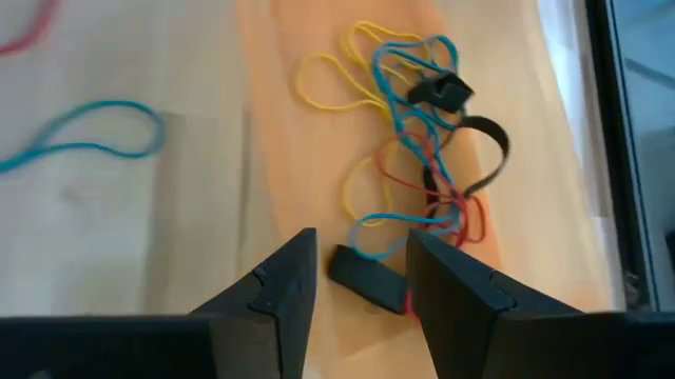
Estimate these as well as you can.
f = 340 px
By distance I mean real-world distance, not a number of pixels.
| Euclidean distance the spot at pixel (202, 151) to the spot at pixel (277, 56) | 7.6 centimeters |
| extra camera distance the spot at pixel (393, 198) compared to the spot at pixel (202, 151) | 4.2 centimeters |
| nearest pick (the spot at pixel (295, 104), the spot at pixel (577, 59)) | the spot at pixel (295, 104) |
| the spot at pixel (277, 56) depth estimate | 21.2 centimeters |
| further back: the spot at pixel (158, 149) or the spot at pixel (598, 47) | the spot at pixel (598, 47) |
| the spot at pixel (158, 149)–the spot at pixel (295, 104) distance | 8.1 centimeters |
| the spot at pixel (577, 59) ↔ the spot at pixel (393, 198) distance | 28.7 centimeters |
